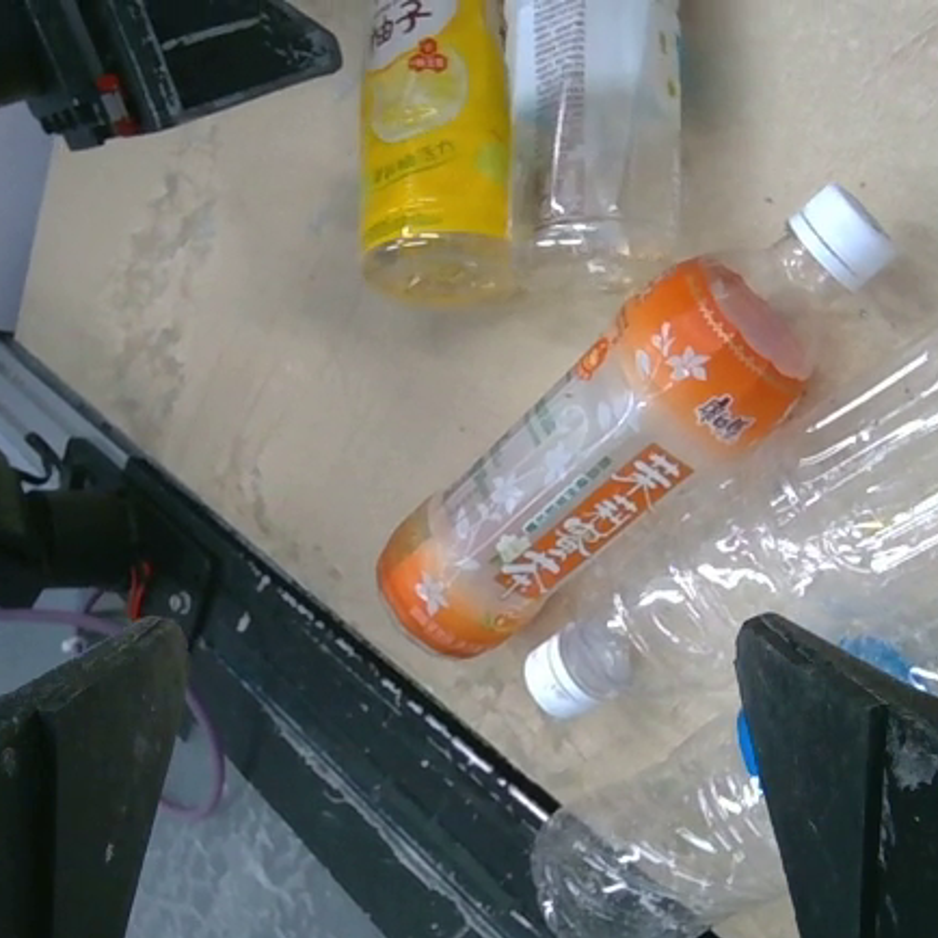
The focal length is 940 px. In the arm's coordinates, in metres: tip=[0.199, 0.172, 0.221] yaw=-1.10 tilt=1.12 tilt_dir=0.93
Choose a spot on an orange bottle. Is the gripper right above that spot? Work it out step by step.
Orange bottle: at (595, 454)
Going straight down, the gripper lands at: (846, 603)
Gap right in the image ≈ -0.077 m
Gap up in the image ≈ 0.048 m
Image right, in the arm's axes = (cos(yaw), sin(yaw)) = (cos(-1.10), sin(-1.10)) = (0.454, -0.891)
Image up, in the arm's axes = (-sin(yaw), cos(yaw)) = (0.891, 0.454)
Move = gap right × image right + gap up × image up = -0.077 × (0.454, -0.891) + 0.048 × (0.891, 0.454) = (0.008, 0.090) m
New position = tip + move = (0.199, 0.172) + (0.008, 0.090) = (0.207, 0.262) m
Distance to move = √(0.008² + 0.090²) = 0.090 m
Lined up (within 0.02 m)? 0.090 ≥ 0.02, so no
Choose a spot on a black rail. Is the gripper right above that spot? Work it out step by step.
Black rail: at (400, 757)
Going straight down, the gripper lands at: (846, 603)
Gap right in the image ≈ -0.234 m
Gap up in the image ≈ -0.080 m
Image right, in the arm's axes = (cos(yaw), sin(yaw)) = (cos(-1.10), sin(-1.10)) = (0.454, -0.891)
Image up, in the arm's axes = (-sin(yaw), cos(yaw)) = (0.891, 0.454)
Move = gap right × image right + gap up × image up = -0.234 × (0.454, -0.891) + (-0.080) × (0.891, 0.454) = (-0.178, 0.172) m
New position = tip + move = (0.199, 0.172) + (-0.178, 0.172) = (0.021, 0.344) m
Distance to move = √((-0.178)² + 0.172²) = 0.248 m
Lined up (within 0.02 m)? 0.248 ≥ 0.02, so no
